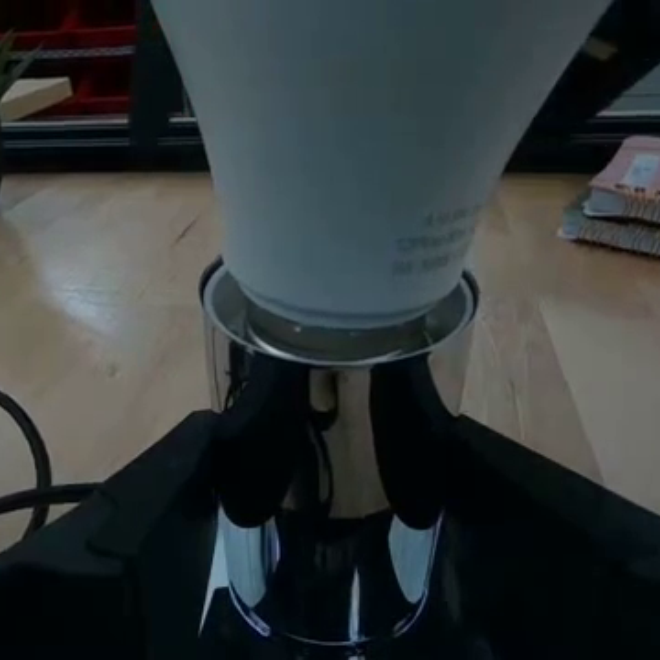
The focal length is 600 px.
Input: Are my fingertips within 10 cm of the white lightbulb seen at column 369, row 99?
Output: yes
